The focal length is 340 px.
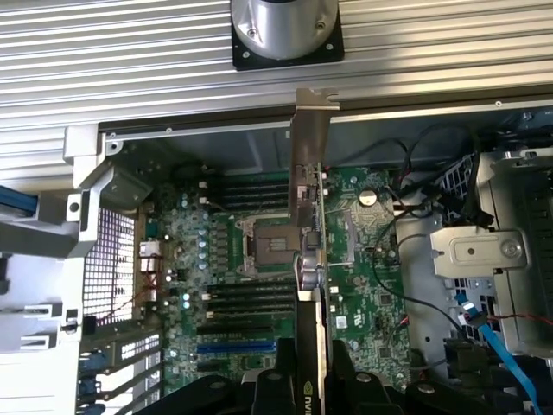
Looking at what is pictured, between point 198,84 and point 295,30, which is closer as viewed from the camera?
point 295,30

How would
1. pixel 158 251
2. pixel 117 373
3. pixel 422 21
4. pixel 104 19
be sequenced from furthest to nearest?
pixel 104 19
pixel 422 21
pixel 158 251
pixel 117 373

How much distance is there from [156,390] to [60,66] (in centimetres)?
48.8

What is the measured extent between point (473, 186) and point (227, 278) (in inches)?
11.14

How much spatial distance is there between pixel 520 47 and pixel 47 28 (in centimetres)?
70.5

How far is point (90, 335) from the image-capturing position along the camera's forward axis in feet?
0.91

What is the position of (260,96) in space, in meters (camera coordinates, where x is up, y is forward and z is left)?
(0.163, 0.479, 0.022)

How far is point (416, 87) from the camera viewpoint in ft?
1.52

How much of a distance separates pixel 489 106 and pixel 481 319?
6.86 inches

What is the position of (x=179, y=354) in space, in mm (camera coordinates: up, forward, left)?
(-169, 397, 114)

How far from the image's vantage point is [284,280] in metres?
0.40

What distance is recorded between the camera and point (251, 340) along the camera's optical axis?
0.39m

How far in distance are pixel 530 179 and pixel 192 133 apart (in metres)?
0.32

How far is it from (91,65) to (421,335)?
0.59 metres

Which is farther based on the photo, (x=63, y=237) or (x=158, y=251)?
(x=63, y=237)

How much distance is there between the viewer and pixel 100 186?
0.987 feet

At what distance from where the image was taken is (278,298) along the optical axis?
0.40 meters

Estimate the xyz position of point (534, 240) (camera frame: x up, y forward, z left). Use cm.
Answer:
(-2.7, 31.4, -24.2)

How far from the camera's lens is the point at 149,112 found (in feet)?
1.59

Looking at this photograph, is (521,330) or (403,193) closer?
(521,330)

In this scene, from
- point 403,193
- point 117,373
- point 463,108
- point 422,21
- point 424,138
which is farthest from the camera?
point 422,21

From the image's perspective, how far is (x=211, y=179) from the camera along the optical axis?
0.43 m

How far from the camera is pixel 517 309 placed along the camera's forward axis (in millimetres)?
306
